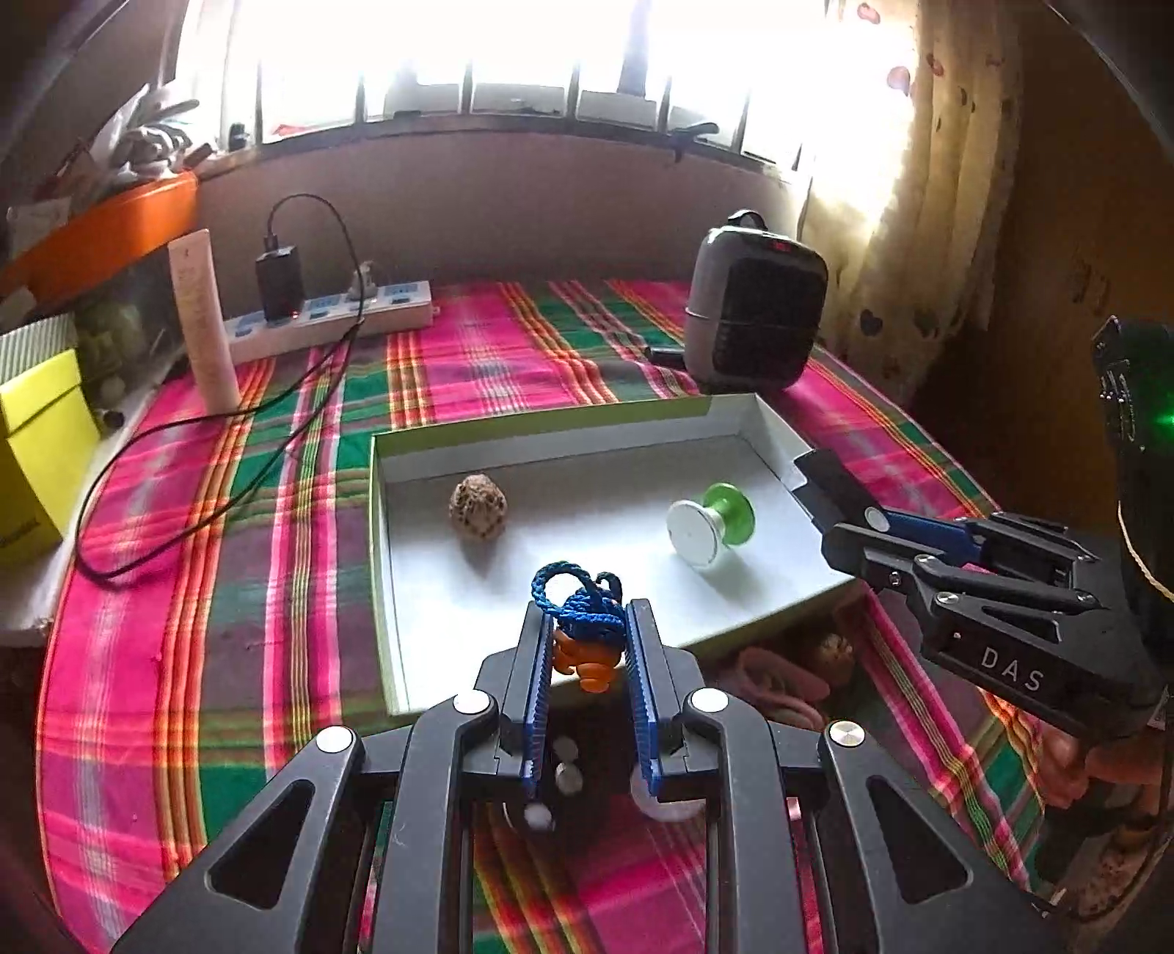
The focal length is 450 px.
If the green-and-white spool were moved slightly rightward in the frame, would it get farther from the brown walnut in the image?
yes
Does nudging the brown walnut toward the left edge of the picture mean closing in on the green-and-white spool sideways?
no
